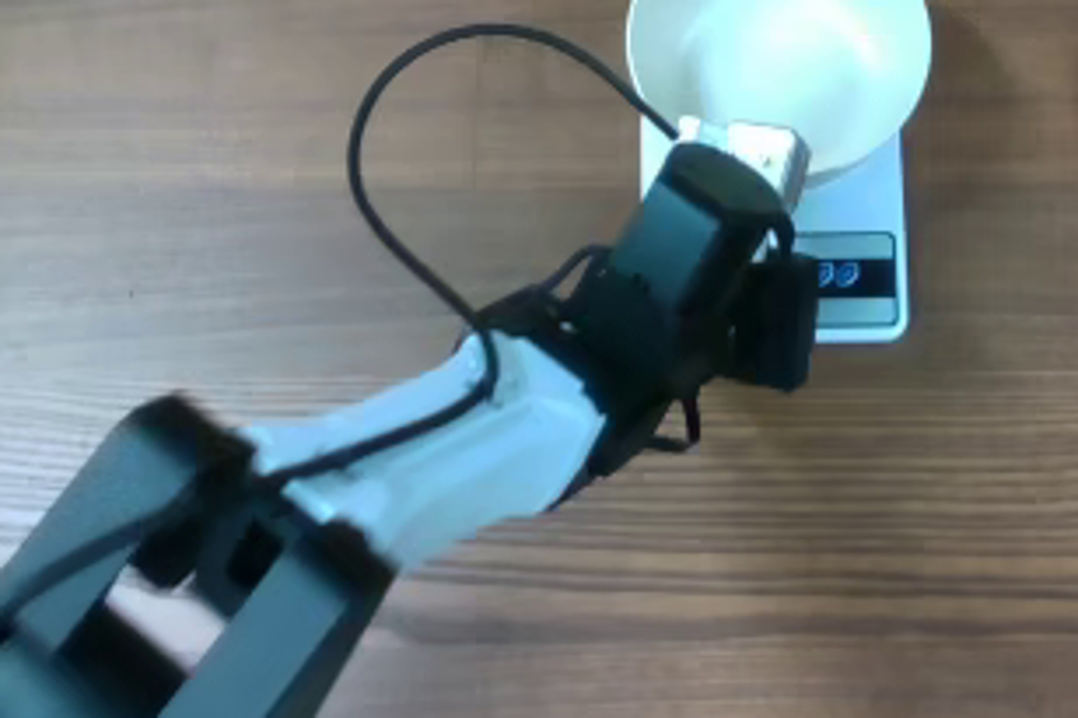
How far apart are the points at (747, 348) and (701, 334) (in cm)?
5.3
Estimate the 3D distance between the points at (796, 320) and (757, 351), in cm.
2.8
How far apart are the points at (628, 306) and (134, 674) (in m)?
0.28
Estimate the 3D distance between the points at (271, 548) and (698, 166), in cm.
28.4
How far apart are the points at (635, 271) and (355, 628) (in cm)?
26.6
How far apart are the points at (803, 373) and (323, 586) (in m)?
0.39
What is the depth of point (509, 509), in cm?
60.9
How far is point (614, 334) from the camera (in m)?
0.70
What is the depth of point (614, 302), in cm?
69.6
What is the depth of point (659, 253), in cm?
68.2
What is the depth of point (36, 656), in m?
0.46
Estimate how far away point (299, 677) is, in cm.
44.4
